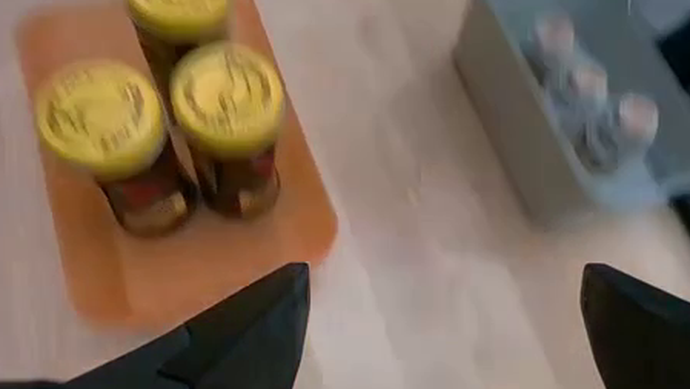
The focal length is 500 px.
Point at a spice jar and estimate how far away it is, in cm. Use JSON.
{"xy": [97, 102], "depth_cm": 20.9}
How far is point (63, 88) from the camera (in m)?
0.21
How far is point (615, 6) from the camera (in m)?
0.39
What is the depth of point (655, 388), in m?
0.08
